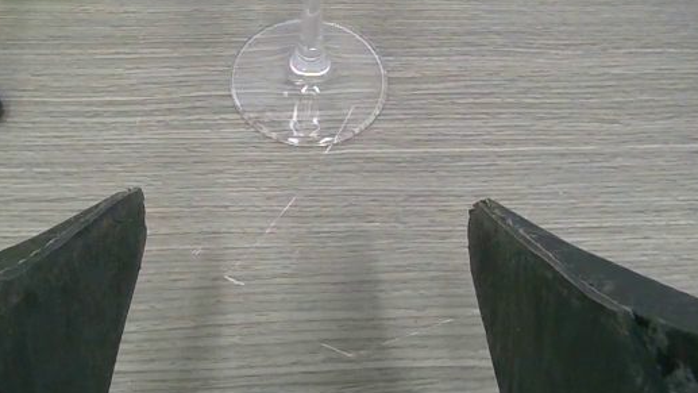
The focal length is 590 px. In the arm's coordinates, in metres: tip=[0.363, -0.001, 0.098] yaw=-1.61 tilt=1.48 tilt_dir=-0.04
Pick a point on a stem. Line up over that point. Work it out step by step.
Stem: at (307, 60)
Going straight down, the gripper lands at: (296, 316)
Gap right in the picture ≈ 0.003 m
Gap up in the picture ≈ 0.110 m
Picture right, in the arm's axes = (cos(yaw), sin(yaw)) = (cos(-1.61), sin(-1.61)) = (-0.039, -0.999)
Picture up, in the arm's axes = (-sin(yaw), cos(yaw)) = (0.999, -0.039)
Move = gap right × picture right + gap up × picture up = 0.003 × (-0.039, -0.999) + 0.110 × (0.999, -0.039) = (0.110, -0.007) m
New position = tip + move = (0.363, -0.001) + (0.110, -0.007) = (0.473, -0.008) m
Distance to move = √(0.110² + (-0.007)²) = 0.110 m
Already lined up (within 0.02 m)? 0.110 ≥ 0.02, so no
